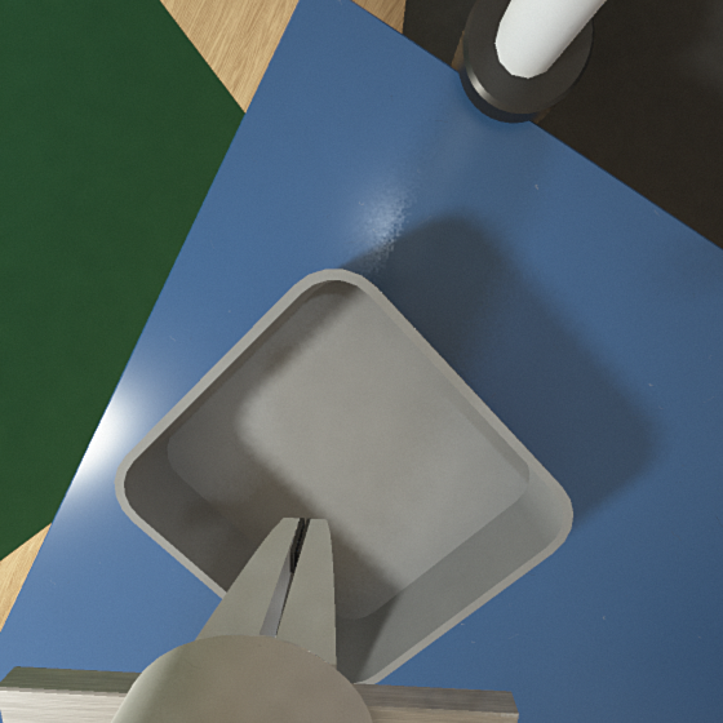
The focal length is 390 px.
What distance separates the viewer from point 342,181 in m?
0.307

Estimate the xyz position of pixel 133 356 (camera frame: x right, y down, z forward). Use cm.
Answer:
(-20.0, -0.4, 34.1)

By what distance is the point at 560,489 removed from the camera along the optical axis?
0.283 meters

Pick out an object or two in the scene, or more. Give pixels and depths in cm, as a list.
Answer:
- bin (351, 465): 35.2 cm

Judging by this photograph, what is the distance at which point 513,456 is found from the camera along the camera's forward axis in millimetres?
346

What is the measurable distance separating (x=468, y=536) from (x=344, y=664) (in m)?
0.155

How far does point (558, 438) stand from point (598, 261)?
15.3 centimetres

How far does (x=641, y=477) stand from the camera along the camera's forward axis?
35.0cm

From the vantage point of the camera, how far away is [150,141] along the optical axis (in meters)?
0.659

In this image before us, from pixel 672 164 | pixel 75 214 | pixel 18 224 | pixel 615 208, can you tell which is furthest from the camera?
pixel 75 214

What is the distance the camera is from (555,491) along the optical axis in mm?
283

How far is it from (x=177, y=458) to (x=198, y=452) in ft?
0.068

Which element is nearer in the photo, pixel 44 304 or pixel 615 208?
pixel 615 208

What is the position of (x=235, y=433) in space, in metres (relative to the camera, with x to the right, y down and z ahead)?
(-0.113, 0.065, 0.349)

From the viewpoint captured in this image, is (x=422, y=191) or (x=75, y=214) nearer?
(x=422, y=191)

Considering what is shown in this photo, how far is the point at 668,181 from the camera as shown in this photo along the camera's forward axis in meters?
0.591

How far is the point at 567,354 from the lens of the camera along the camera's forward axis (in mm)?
329

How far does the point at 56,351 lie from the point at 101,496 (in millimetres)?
508
